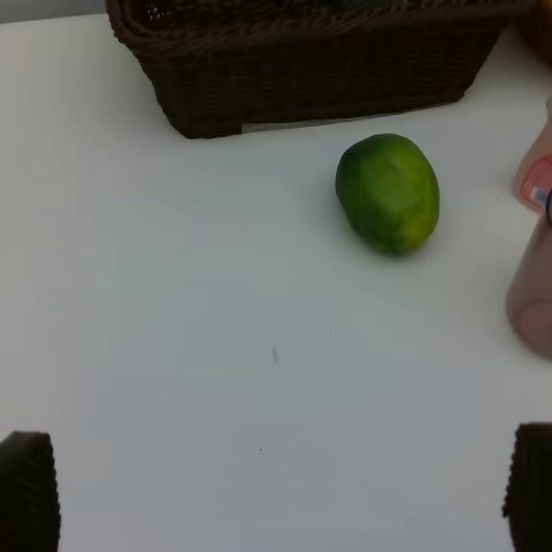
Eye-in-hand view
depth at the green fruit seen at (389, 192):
17.3in
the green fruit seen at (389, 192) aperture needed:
2.5in
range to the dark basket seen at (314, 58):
18.9in
